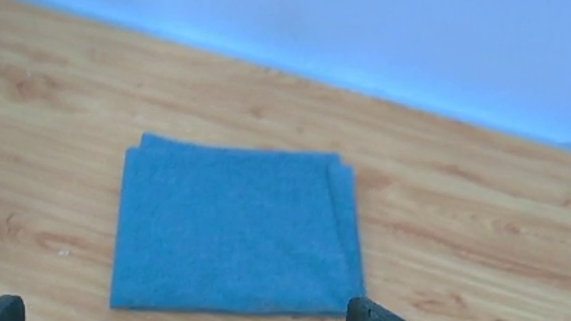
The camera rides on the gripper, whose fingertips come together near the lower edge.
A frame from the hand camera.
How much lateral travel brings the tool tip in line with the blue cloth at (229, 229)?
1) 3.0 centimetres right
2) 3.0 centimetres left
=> 1
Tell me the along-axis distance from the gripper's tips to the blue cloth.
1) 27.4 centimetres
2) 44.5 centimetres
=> 1
